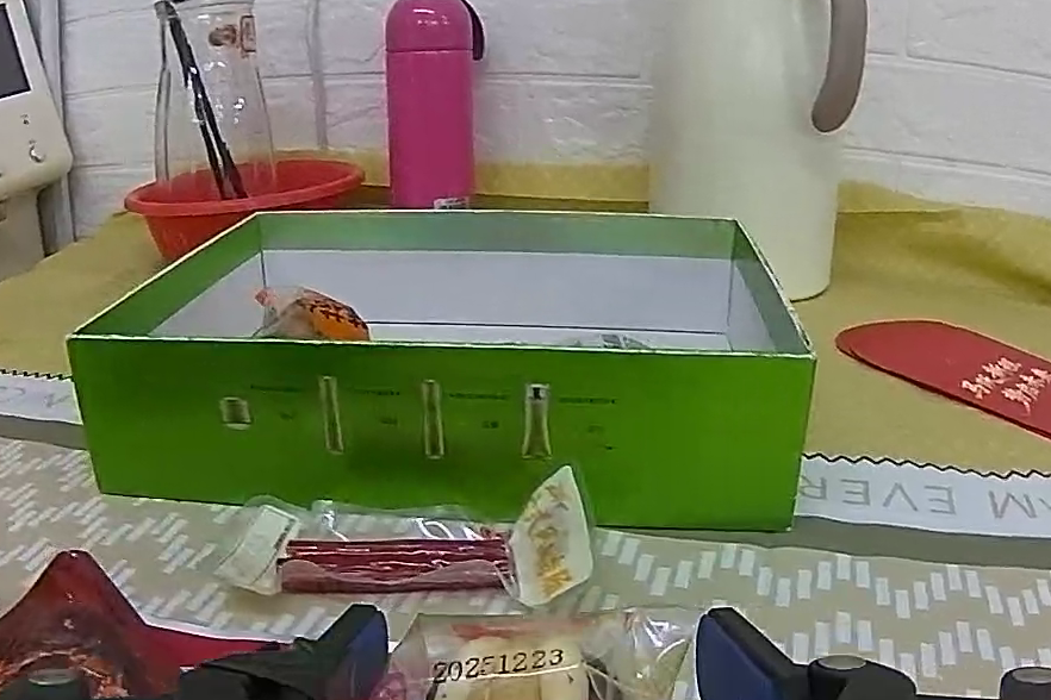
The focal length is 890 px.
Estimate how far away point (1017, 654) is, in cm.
24.9
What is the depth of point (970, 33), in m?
0.577
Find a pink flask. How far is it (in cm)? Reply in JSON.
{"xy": [433, 35], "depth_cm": 58.9}
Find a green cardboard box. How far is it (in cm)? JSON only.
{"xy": [545, 304], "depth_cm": 50.3}
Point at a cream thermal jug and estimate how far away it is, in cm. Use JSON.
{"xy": [764, 56], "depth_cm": 51.6}
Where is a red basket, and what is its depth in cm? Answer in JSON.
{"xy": [181, 207], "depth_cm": 56.4}
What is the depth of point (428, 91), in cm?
60.6
